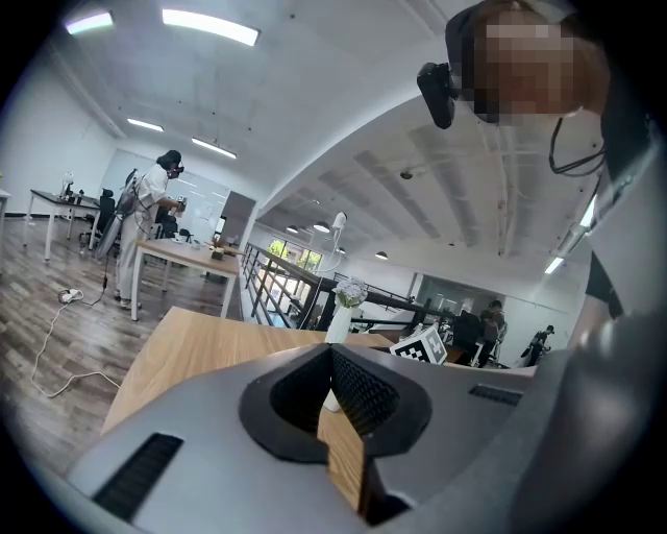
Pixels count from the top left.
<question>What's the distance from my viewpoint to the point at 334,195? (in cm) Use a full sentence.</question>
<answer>From the lens, the point at 334,195 is about 472.5 cm away.</answer>
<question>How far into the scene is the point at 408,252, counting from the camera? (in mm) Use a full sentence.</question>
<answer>The point at 408,252 has a depth from the camera of 5395 mm.</answer>
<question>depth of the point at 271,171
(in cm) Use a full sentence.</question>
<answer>The range from the camera to the point at 271,171 is 433.6 cm.</answer>
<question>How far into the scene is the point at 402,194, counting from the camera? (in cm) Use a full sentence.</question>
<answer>Relative to the camera, the point at 402,194 sits at a depth of 362.2 cm.</answer>
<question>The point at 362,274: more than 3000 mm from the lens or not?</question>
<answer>Yes.</answer>
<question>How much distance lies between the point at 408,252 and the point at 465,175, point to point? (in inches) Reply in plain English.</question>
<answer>Straight-line distance, the point at 408,252 to the point at 465,175: 136.1 in.</answer>
